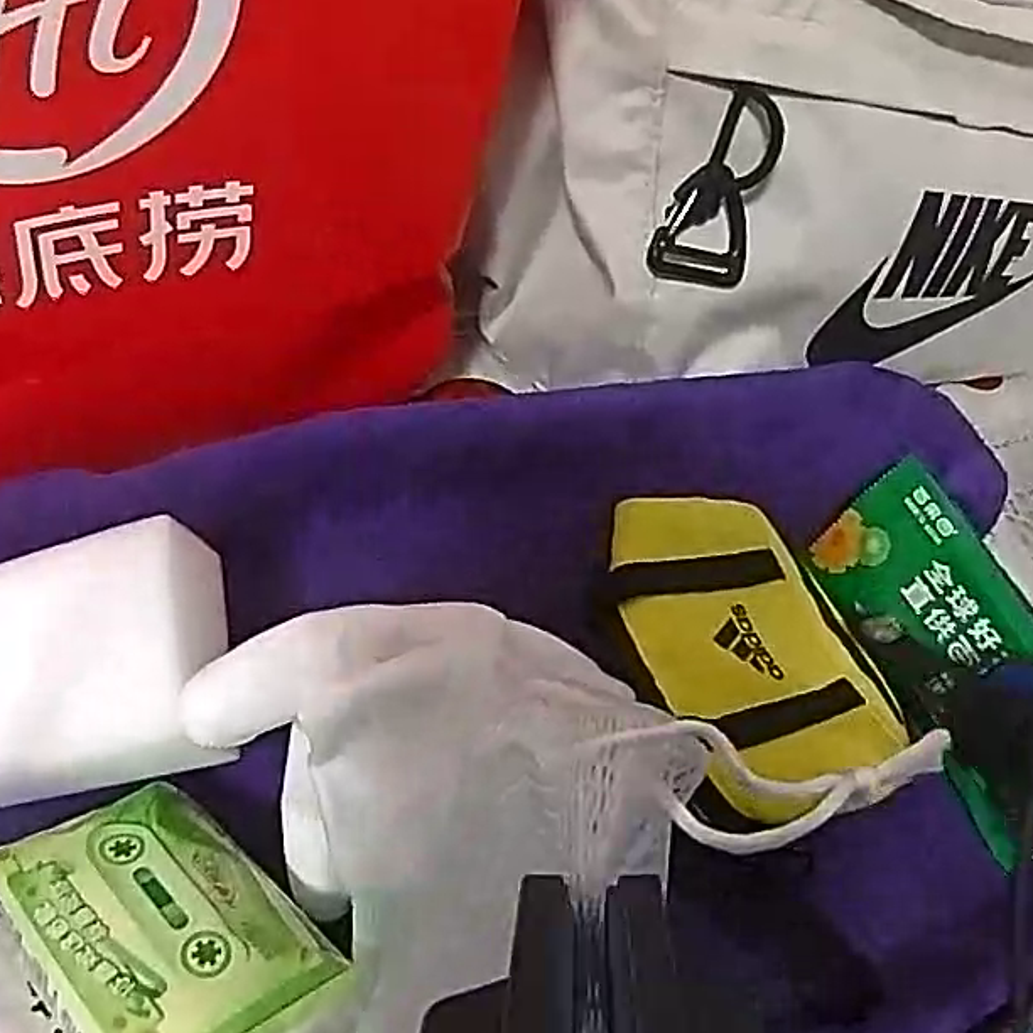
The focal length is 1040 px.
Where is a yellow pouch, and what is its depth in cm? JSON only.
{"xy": [726, 632], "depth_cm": 28.7}
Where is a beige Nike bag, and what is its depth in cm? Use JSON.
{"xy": [790, 129], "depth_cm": 28.9}
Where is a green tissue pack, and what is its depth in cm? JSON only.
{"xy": [210, 1005], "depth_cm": 17.6}
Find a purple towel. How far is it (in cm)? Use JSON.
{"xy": [866, 935], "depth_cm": 27.0}
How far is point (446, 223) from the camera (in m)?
0.264
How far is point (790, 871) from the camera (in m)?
0.275
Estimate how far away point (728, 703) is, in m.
0.273
